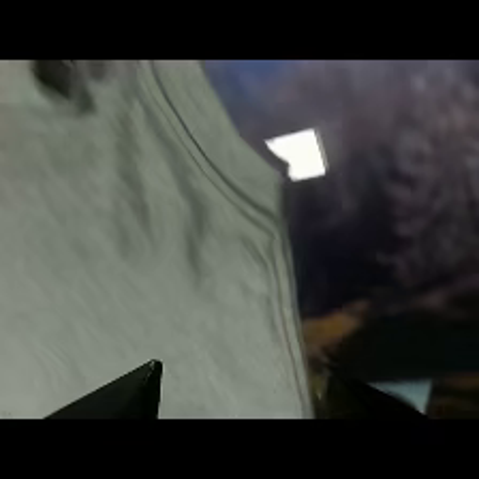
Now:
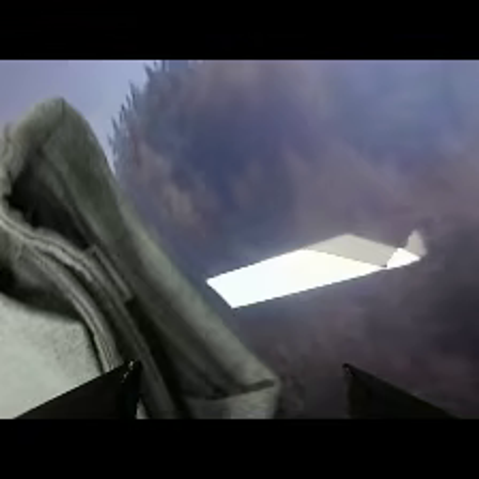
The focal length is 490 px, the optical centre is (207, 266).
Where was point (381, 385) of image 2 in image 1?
on the gripper
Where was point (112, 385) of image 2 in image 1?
on the gripper
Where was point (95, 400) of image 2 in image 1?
on the gripper
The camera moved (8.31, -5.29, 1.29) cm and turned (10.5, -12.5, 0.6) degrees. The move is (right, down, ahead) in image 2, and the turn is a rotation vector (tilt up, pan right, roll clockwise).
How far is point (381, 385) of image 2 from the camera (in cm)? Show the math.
In image 1: it moves with the camera, so can't triangulate
Estimated depth ≈ 16.5 cm
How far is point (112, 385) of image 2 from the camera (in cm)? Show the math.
In image 1: it moves with the camera, so can't triangulate
Estimated depth ≈ 16.6 cm
